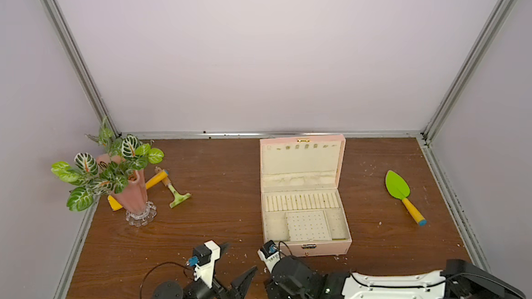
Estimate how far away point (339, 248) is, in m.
0.90
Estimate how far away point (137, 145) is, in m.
0.82
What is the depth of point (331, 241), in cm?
87.9
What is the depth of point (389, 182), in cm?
109.0
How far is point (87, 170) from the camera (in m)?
0.81
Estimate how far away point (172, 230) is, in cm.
99.6
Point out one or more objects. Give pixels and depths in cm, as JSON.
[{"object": "potted plant pink vase", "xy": [118, 171], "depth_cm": 87.4}, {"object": "green toy trowel yellow handle", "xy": [396, 186], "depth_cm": 109.1}, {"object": "yellow green toy rake", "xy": [178, 198], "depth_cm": 105.6}]
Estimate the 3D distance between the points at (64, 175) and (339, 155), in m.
0.70
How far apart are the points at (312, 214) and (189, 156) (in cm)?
49.8
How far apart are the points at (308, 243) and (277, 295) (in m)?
0.18
